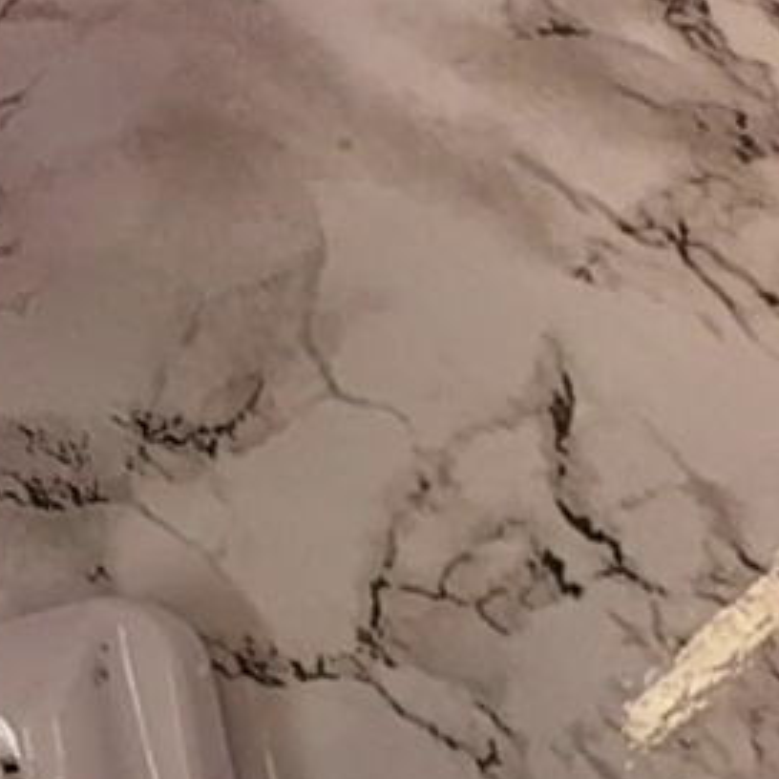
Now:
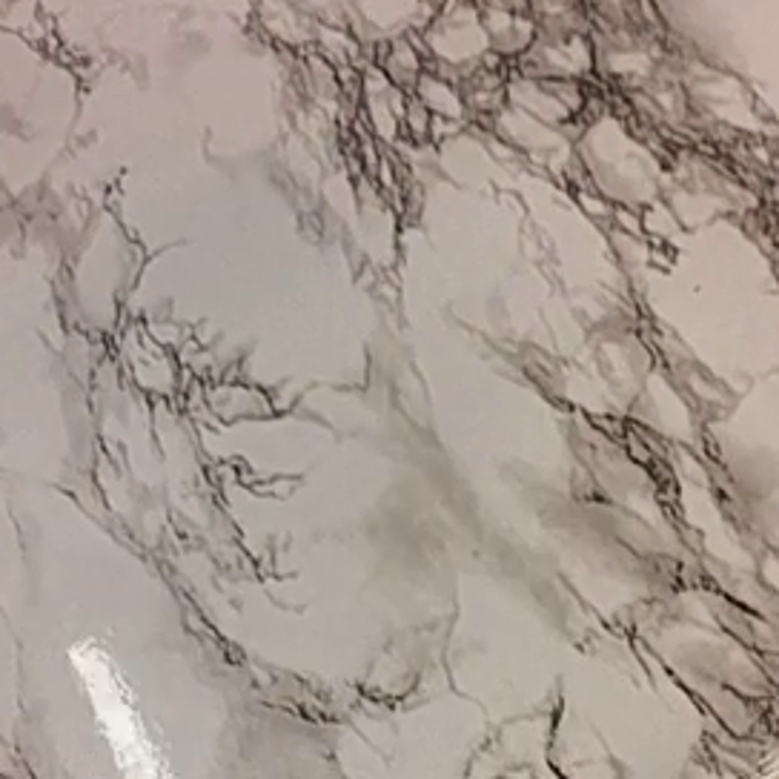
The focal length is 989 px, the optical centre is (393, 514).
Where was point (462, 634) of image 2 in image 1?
[338, 285]
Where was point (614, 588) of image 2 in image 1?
[628, 165]
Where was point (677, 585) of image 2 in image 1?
[745, 150]
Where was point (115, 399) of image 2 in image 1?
out of view
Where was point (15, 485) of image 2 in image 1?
out of view
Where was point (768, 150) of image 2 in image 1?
out of view
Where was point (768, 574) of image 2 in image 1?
out of view
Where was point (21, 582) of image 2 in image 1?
out of view
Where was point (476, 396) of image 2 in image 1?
out of view
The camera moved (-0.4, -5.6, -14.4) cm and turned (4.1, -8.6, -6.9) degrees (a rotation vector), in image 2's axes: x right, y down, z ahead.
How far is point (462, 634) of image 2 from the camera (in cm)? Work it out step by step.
Same point in image 1: (338, 285)
Lens distortion: small
With the camera's turn undone = (338, 285) rotated by (-4.1, 8.6, 6.9) degrees = (510, 362)
Shift in y = 362 - 634 = -272 px
Pixels from centre = 362 - 514 = -152 px
Depth = (focal length * move down - pixels from centre * move ahead) / shift = (989 * (-5.6) - (-152) * (-14.4)) / (-272) = (-5538.4 - 2188.8) / (-272) = -7727.2 / (-272) = 28.4 cm
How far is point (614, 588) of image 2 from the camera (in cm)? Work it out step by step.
Same point in image 1: (628, 165)
Lens distortion: too large to triangulate
Estimated depth: about 27.3 cm
